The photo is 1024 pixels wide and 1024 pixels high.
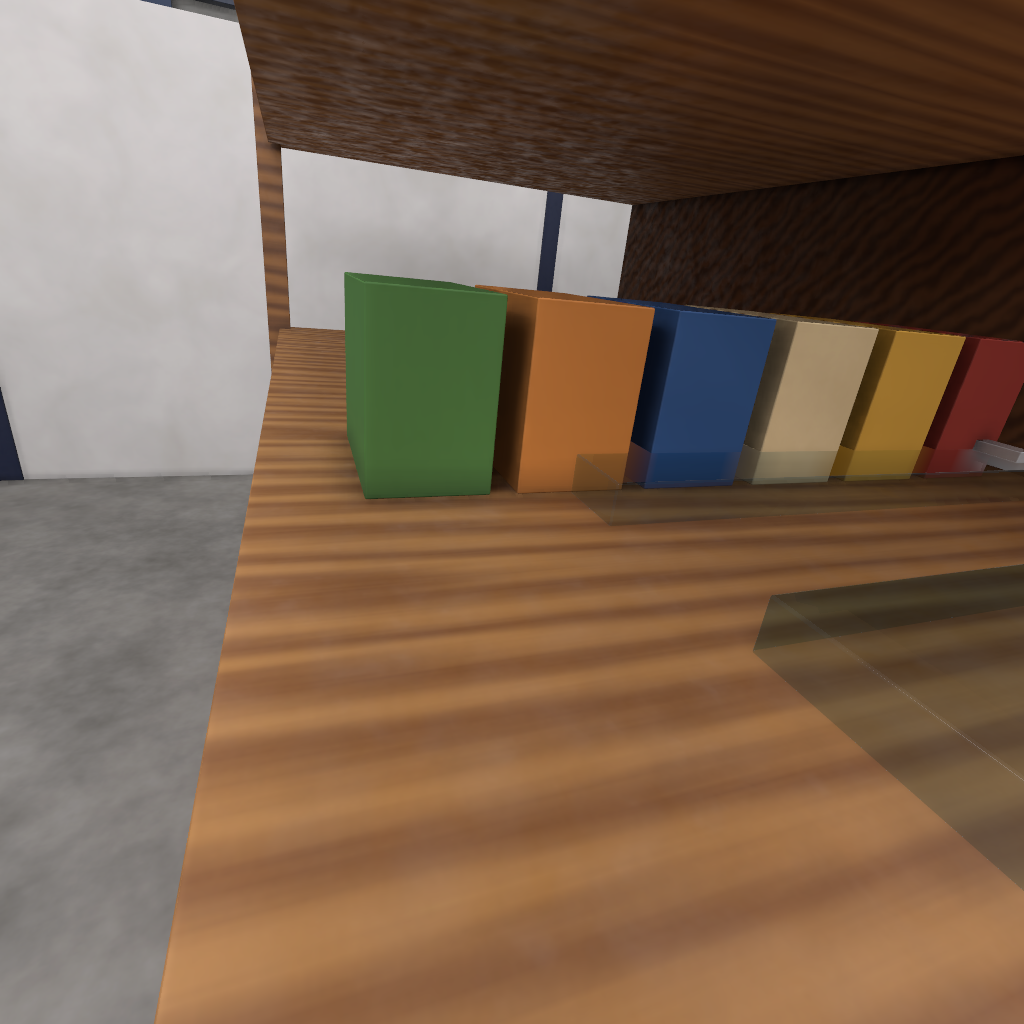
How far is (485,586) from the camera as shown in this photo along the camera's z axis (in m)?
0.424

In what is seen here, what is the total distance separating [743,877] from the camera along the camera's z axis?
0.761ft

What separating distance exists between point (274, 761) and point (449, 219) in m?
3.029

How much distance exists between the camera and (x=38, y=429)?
261.2 centimetres

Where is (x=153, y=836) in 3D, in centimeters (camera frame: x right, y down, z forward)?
(-73.7, 66.7, 115.4)

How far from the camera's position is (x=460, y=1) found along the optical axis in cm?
56.9

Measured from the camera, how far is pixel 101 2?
213.2 cm

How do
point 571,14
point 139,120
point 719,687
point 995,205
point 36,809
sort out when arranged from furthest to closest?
1. point 139,120
2. point 36,809
3. point 995,205
4. point 571,14
5. point 719,687

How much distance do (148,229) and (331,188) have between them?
81.1 centimetres

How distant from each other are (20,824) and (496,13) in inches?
64.03

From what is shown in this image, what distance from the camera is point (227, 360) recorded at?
2.755 metres

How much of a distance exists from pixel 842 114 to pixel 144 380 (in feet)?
9.548

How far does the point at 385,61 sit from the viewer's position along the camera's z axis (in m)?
0.767

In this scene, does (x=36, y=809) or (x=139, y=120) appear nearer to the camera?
(x=36, y=809)

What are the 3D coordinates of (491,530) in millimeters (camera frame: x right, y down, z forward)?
(-19, 17, 516)

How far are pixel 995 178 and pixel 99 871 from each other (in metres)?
2.015

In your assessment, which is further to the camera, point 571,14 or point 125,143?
point 125,143

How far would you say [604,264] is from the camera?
3189mm

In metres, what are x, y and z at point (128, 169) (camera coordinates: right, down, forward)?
(-1.605, -1.434, 2.350)

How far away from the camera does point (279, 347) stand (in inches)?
52.55

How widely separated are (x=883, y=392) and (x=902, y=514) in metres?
0.168

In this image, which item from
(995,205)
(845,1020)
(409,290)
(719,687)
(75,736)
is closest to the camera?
(845,1020)

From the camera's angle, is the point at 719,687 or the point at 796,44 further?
the point at 796,44
